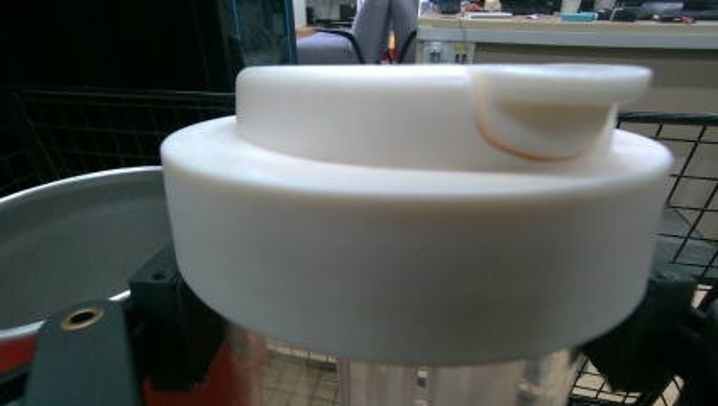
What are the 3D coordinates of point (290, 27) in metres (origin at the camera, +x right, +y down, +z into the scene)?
(-0.288, -0.744, 1.560)

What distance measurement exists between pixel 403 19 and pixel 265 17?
6.146 ft

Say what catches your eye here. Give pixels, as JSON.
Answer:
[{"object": "clear tumbler", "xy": [398, 376]}]

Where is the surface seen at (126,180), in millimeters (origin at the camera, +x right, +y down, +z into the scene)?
(-90, -9, 142)

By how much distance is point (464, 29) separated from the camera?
1.21m

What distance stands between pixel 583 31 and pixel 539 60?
0.466 feet

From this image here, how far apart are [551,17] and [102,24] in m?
1.43

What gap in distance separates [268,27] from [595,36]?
1.15m

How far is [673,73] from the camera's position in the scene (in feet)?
3.82

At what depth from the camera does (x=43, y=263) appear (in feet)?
0.42

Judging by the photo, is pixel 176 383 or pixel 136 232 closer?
pixel 176 383

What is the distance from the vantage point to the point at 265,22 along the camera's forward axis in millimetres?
1424

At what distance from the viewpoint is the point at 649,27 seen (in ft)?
3.74

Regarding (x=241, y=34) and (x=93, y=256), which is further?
(x=241, y=34)

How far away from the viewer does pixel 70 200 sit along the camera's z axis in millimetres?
135

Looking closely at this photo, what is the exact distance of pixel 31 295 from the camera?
126 millimetres

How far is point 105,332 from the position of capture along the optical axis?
0.194ft

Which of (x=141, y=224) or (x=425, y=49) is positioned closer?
(x=141, y=224)
